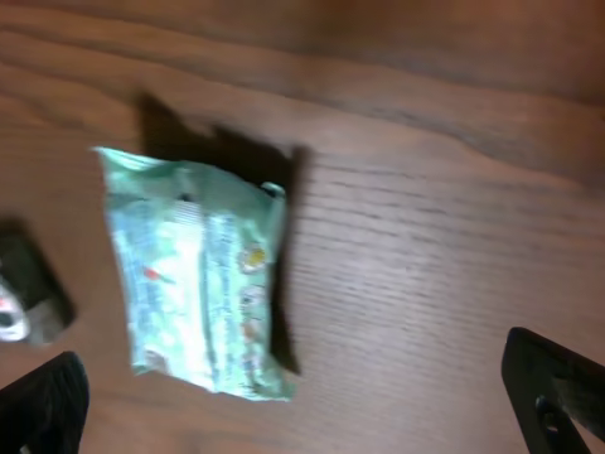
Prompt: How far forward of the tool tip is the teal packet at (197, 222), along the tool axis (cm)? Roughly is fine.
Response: about 5cm

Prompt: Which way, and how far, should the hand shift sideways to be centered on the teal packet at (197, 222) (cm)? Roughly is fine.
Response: left: 3cm

